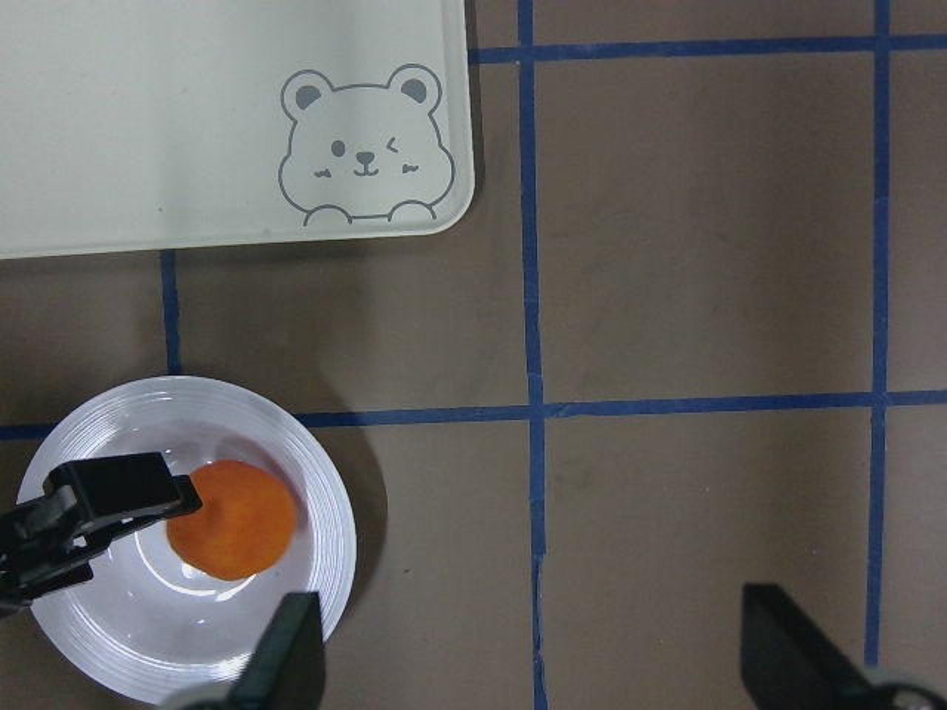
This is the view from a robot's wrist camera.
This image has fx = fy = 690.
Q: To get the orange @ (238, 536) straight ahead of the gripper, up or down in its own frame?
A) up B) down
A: B
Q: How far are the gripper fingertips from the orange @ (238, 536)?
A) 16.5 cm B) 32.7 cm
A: B
